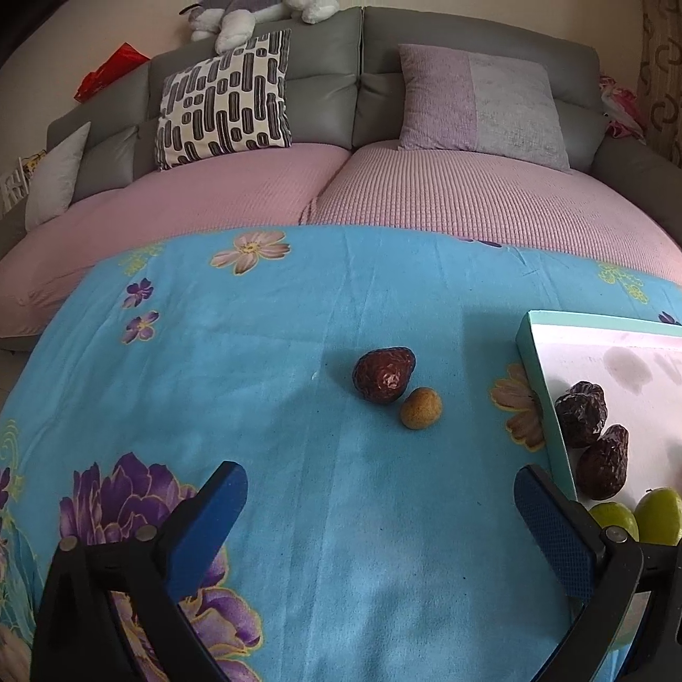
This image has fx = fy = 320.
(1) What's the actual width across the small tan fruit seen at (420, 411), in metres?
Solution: Roughly 0.026 m
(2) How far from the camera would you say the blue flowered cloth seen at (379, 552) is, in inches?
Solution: Roughly 5.7 in
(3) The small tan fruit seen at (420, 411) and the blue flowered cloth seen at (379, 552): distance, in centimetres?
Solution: Roughly 8.1 cm
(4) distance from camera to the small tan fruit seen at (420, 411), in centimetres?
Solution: Roughly 18.1 cm
